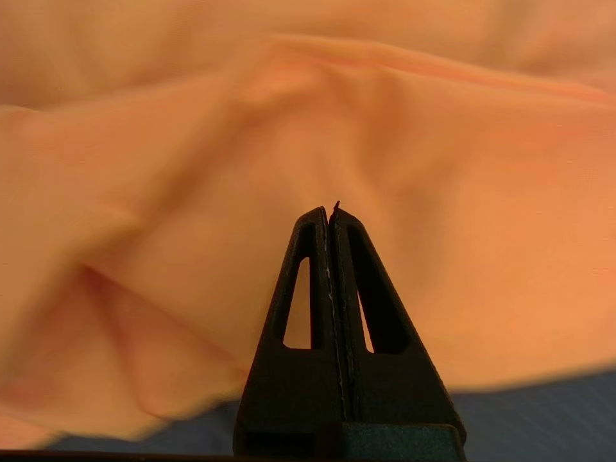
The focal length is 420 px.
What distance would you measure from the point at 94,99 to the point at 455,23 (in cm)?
12.0

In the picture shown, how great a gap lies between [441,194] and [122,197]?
107 millimetres

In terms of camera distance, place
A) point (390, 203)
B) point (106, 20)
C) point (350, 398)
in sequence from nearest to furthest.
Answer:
point (350, 398) < point (106, 20) < point (390, 203)

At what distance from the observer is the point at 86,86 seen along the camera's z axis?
0.120 meters

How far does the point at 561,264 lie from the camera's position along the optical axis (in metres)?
0.167

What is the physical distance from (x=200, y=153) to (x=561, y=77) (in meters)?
0.132

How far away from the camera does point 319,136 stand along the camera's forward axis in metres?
0.138

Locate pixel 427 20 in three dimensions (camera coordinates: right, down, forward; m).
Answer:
(0.039, -0.071, 0.142)

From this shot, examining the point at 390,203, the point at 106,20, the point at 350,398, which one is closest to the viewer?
the point at 350,398

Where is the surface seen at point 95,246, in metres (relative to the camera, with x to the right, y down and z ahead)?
(-0.063, 0.004, 0.121)

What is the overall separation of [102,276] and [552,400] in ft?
0.640

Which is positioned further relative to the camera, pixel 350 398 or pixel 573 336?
pixel 573 336

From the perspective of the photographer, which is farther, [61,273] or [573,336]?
[573,336]

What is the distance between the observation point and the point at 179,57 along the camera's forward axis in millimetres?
124

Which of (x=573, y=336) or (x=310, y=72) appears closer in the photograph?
(x=310, y=72)

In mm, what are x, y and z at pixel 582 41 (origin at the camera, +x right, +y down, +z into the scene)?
(102, -70, 160)

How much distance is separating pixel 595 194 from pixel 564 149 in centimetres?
2.4

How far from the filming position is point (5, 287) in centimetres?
11.3

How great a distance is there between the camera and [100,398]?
12.8 cm

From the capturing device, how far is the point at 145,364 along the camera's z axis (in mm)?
133

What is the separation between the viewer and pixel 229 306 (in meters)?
0.134

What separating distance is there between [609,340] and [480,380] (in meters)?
0.060

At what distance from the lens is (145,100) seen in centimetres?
12.1
